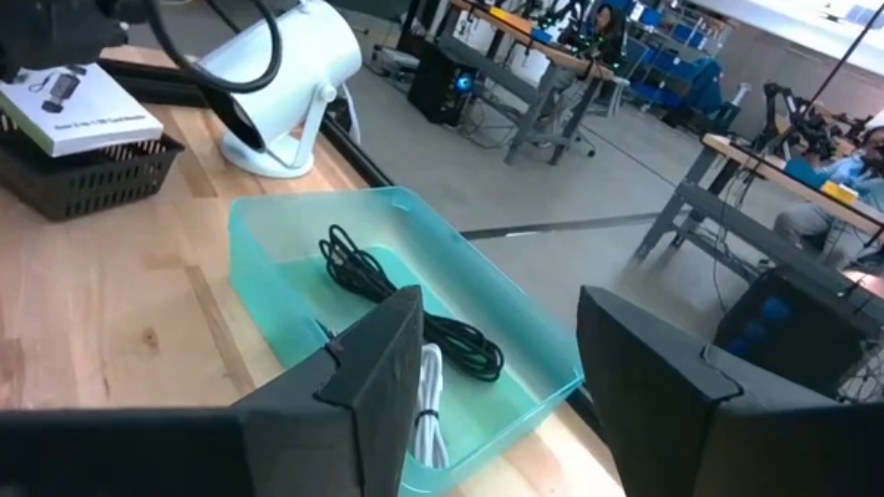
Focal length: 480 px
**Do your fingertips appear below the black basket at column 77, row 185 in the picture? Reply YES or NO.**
YES

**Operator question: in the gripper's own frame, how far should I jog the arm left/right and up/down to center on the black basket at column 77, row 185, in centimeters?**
left 29.3 / down 3.7

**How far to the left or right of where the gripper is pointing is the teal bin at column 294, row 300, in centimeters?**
left 12.0

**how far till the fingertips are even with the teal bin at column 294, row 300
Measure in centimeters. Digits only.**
17.7

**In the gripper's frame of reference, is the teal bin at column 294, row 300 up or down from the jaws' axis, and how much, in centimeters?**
down 9.6

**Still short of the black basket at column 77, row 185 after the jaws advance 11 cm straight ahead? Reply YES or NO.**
YES

